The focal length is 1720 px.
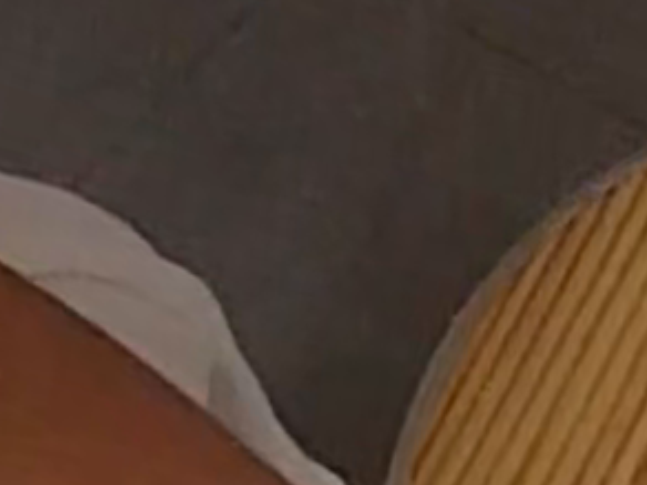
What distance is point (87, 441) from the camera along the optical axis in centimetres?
27.4

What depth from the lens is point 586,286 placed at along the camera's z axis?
2.057 feet

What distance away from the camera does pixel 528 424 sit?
61.5 centimetres

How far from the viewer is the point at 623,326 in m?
0.621

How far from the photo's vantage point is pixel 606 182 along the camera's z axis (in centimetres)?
65.1

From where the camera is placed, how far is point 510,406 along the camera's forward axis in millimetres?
619

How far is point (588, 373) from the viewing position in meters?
0.617
